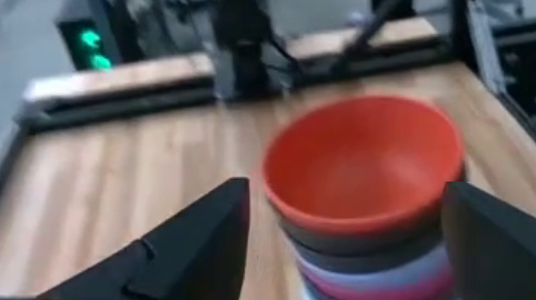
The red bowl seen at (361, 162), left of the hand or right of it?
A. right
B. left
A.
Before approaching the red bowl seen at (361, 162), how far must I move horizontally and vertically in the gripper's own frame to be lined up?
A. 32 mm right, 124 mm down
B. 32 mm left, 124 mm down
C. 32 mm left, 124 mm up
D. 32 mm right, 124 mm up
A.
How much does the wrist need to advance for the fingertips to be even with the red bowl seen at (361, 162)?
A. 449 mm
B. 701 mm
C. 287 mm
C.
